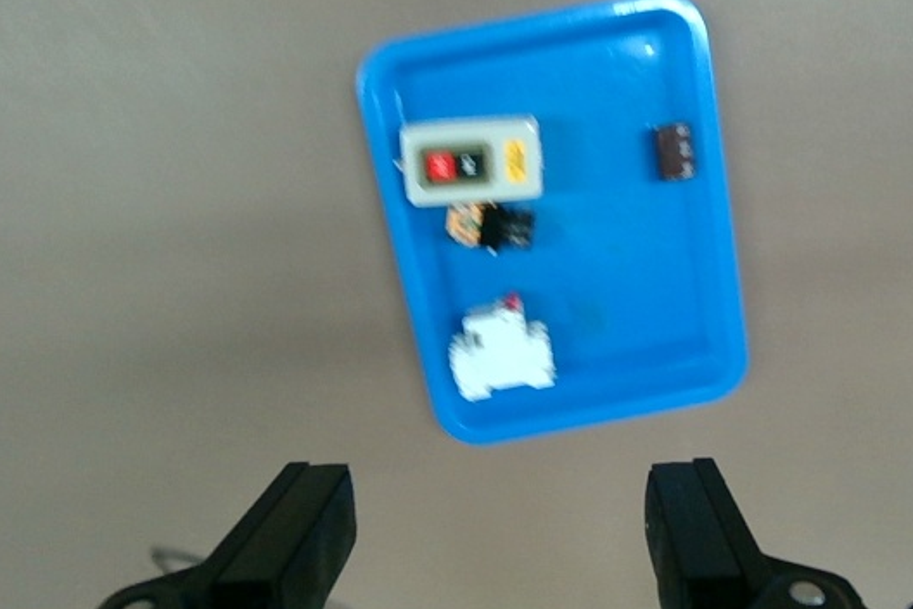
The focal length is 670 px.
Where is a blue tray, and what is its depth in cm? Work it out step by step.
Pixel: (628, 272)
Endpoints: (523, 18), (600, 420)
Size in the image = √((600 - 523)² + (420 - 18)²) = 409 px
Physical size ≈ 33.3 cm
Distance from the camera = focal length × physical size / size in the image = 670 × 33.3 / 409 = 54.6 cm
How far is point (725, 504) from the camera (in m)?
0.163
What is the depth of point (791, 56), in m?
0.532
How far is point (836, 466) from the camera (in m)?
0.622
